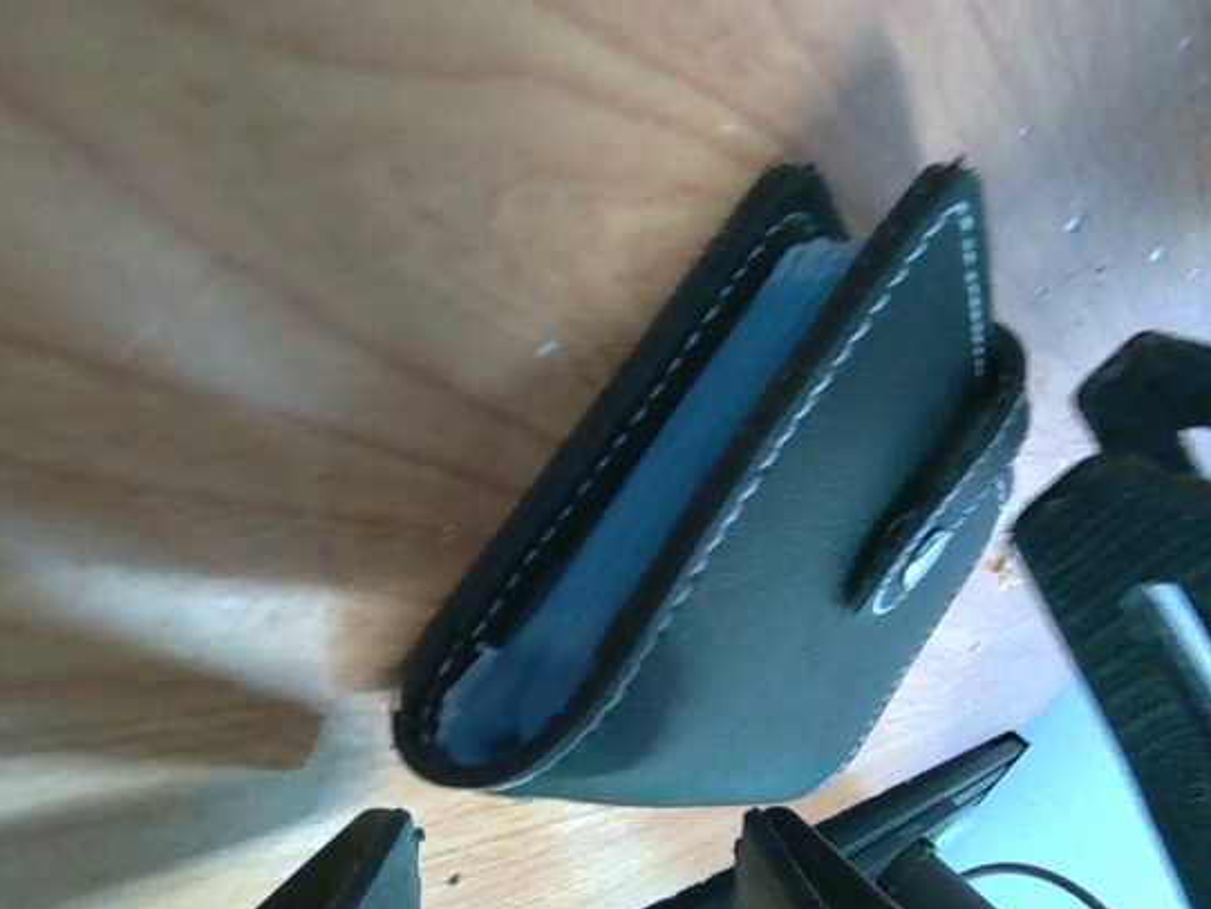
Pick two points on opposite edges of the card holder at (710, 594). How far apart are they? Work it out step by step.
Physical size ≈ 7.3 cm
Edges: (563, 796), (982, 228)
Size in pixels = sqrt((982 - 563)^2 + (796 - 228)^2) = 706 px
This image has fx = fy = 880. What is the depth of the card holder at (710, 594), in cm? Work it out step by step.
Depth = focal length * physical size / size in pixels = 880 * 7.3 / 706 = 9.1 cm
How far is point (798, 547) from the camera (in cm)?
9.8
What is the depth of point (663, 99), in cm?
7.2
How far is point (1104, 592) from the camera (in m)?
0.103
